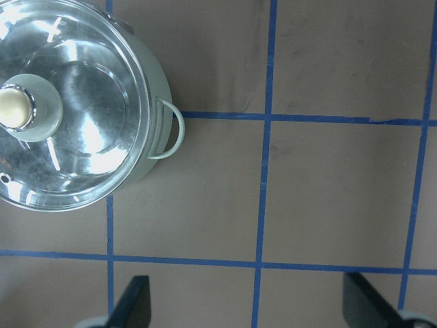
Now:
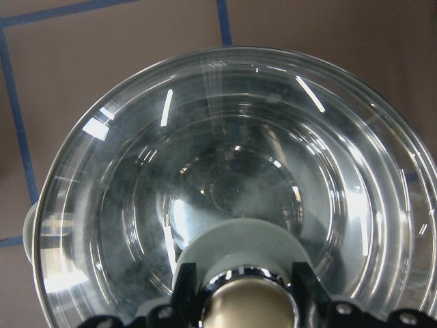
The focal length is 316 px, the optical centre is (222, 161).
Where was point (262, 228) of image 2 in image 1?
[35, 84]
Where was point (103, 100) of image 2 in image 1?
out of view
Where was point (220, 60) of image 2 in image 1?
out of view
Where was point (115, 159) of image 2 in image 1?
out of view
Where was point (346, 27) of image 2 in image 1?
out of view
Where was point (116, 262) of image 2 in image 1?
out of view
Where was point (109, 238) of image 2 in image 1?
out of view
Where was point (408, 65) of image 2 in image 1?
[232, 35]
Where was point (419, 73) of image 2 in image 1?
[239, 42]
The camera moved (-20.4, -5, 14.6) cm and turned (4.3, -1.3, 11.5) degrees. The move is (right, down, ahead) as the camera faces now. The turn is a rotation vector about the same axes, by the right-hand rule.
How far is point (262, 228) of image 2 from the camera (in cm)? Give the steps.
In image 1: (35, 84)
Lens distortion: small
With the camera's turn undone = (35, 84) rotated by (-4.3, 1.3, -11.5) degrees = (38, 146)
Disparity in x = 38 - 262 = -224 px
Pixels from centre = 38 - 222 = -184 px
Depth = (focal length * move right - pixels from centre * move ahead) / disparity = (316 * (-20.4) - (-184) * 14.6) / (-224) = (-6446.4 - (-2686.4)) / (-224) = -3760 / (-224) = 16.8 cm
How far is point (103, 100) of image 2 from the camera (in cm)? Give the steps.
In image 1: out of view, so can't triangulate
Depth ≈ 19.0 cm
